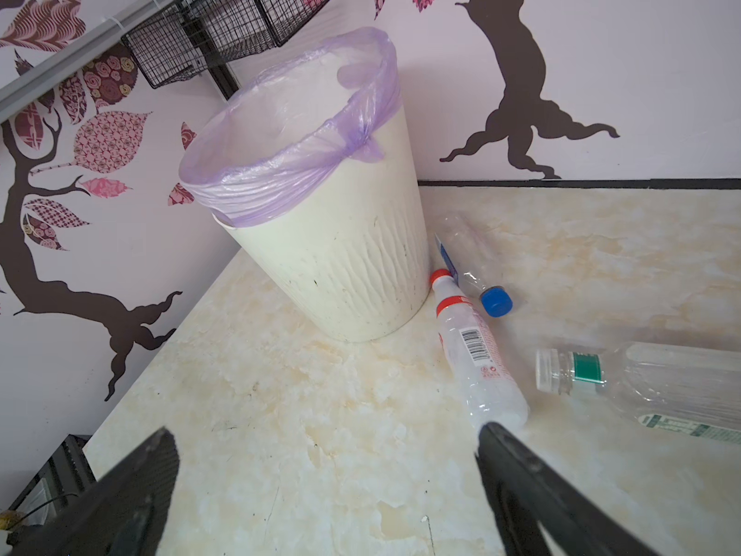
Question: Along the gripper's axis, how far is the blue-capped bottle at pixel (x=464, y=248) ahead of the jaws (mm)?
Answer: In the pointing direction, the distance still to close between the jaws and the blue-capped bottle at pixel (x=464, y=248) is 325mm.

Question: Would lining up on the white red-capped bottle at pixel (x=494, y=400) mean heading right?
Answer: yes

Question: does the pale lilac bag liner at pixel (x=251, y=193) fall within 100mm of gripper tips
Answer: no

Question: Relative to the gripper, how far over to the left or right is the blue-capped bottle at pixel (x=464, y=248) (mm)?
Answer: Lining my fingers up with the blue-capped bottle at pixel (x=464, y=248) takes a sideways move of 194mm to the right.

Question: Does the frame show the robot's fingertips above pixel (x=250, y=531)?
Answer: Yes.

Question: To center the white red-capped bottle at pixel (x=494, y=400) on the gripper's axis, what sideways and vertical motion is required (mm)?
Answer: In gripper coordinates, pointing the fingers straight at the white red-capped bottle at pixel (x=494, y=400) calls for a shift of 162mm to the right and 151mm down.

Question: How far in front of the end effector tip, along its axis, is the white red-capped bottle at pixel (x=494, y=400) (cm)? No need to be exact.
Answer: Only counting the approach direction, the white red-capped bottle at pixel (x=494, y=400) is forward of the fingertip plane by 14cm.

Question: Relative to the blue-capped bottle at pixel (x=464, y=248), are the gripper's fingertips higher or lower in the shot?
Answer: In the shot, the gripper's fingertips appear lower than the blue-capped bottle at pixel (x=464, y=248).

